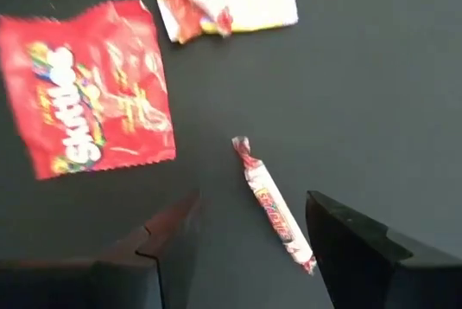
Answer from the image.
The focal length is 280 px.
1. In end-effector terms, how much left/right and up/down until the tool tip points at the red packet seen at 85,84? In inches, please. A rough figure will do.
left by 3; up by 2
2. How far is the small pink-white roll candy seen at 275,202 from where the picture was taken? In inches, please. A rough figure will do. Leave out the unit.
6
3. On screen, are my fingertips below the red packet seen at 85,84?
yes
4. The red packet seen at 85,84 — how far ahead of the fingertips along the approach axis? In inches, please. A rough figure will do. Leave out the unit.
2
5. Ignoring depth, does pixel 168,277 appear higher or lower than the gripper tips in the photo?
lower
